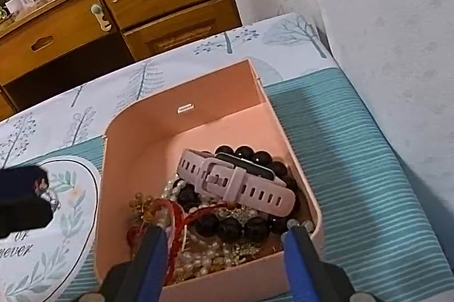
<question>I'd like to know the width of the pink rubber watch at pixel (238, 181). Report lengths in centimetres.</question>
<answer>2.0 centimetres.</answer>
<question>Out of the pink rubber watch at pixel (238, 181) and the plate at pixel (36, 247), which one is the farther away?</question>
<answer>The plate.</answer>
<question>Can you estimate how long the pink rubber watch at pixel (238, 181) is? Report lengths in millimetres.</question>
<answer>69 millimetres.</answer>
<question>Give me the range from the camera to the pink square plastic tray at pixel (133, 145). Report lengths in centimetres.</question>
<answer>29.9 centimetres.</answer>
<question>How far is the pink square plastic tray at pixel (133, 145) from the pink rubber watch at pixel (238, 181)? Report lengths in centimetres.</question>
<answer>14.9 centimetres.</answer>
